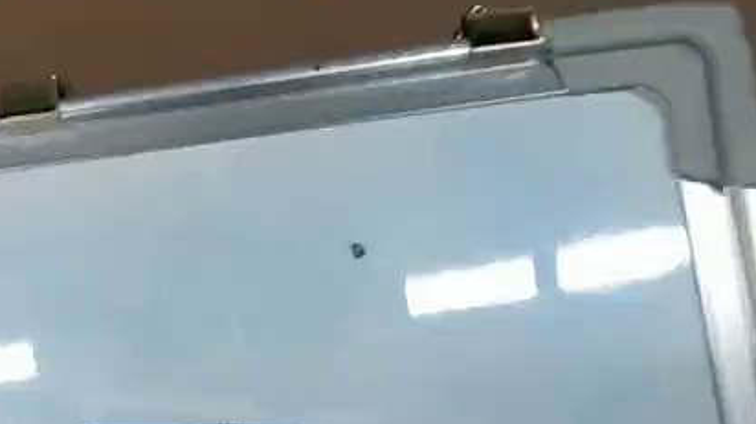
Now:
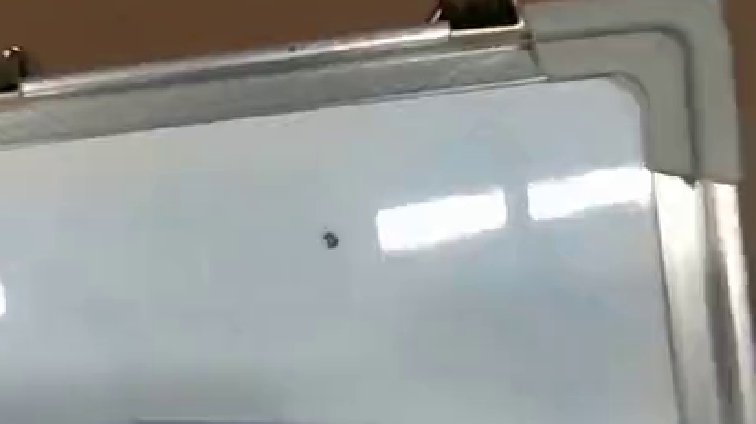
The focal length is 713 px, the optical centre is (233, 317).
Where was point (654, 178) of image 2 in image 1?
[680, 187]
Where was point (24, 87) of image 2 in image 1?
[62, 107]
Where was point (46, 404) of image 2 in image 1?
[75, 415]
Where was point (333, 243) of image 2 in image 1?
[359, 253]
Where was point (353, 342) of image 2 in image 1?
[381, 352]
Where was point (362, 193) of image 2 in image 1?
[387, 208]
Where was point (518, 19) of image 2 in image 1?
[538, 35]
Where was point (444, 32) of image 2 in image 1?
[466, 49]
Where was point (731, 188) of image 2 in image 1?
out of view
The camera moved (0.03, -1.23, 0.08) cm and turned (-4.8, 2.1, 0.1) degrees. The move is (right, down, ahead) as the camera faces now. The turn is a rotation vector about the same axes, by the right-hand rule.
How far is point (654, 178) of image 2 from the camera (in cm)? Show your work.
Match in image 1: (680, 187)
Lens distortion: small
Corrected for the turn = (680, 187) rotated by (4.8, -2.1, -0.1) degrees = (652, 127)
Shift in y = 127 - 178 = -51 px
Pixels from centre = 127 - 317 = -190 px
Depth = (focal length * move down - pixels from centre * move ahead) / shift = (713 * (-1.23) - (-190) * 0.08) / (-51) = (-876.99 - (-15.2)) / (-51) = -861.79 / (-51) = 16.9 cm
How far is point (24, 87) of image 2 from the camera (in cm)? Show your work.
Match in image 1: (62, 107)
Lens distortion: small
Corrected for the turn = (62, 107) rotated by (4.8, -2.1, -0.1) degrees = (28, 38)
Shift in y = 38 - 87 = -49 px
Pixels from centre = 38 - 317 = -279 px
Depth = (focal length * move down - pixels from centre * move ahead) / shift = (713 * (-1.23) - (-279) * 0.08) / (-49) = (-876.99 - (-22.32)) / (-49) = -854.67 / (-49) = 17.4 cm
